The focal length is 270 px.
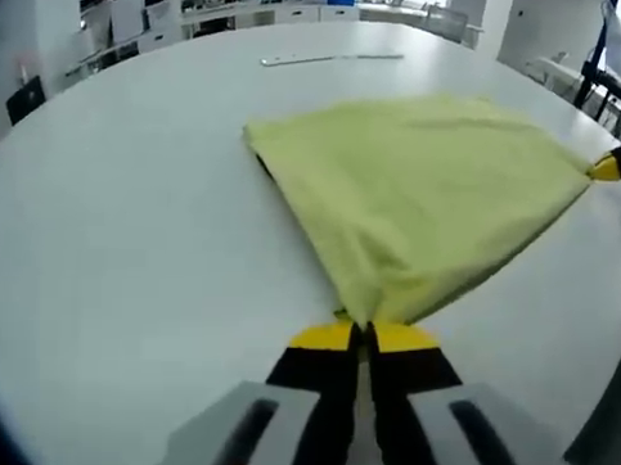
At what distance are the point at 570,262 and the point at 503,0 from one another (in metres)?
4.516

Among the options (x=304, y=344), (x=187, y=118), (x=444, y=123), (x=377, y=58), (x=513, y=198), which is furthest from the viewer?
(x=377, y=58)

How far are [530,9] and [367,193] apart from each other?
506.2 cm

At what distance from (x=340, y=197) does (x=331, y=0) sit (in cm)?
269.1

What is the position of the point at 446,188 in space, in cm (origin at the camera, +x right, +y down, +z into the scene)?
(10.3, -3.3, 18.6)

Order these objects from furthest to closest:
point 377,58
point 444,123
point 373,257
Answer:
point 377,58, point 444,123, point 373,257

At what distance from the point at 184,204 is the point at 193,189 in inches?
0.67

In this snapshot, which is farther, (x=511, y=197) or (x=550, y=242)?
(x=511, y=197)

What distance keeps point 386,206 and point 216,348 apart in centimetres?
13.6

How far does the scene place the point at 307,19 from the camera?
1800 millimetres

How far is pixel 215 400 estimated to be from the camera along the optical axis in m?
0.107

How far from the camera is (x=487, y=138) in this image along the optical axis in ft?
0.782

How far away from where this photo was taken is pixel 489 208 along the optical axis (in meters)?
0.170

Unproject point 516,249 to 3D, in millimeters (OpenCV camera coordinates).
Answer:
(140, 15, 148)

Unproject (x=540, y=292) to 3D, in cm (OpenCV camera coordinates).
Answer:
(14.6, 4.4, 12.7)

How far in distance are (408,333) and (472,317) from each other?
0.056 m

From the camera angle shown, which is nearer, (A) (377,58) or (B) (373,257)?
(B) (373,257)

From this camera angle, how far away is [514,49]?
2.717m

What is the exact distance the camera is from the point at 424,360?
0.079 meters

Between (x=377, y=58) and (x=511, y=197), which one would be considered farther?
(x=377, y=58)

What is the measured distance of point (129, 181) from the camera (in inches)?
8.49

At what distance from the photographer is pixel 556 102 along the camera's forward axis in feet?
1.281

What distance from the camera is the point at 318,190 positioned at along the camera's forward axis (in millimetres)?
185
